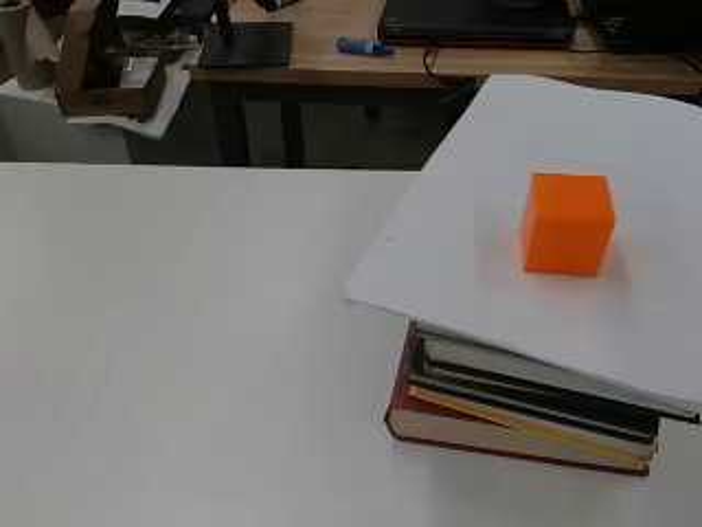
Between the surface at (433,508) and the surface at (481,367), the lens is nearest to the surface at (481,367).
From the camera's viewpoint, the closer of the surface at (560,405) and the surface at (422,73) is the surface at (560,405).
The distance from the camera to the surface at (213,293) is 64.9 cm.
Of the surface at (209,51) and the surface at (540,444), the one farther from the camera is the surface at (209,51).
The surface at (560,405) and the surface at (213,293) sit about 35.7 cm from each other.
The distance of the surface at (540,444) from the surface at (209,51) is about 104.8 cm.
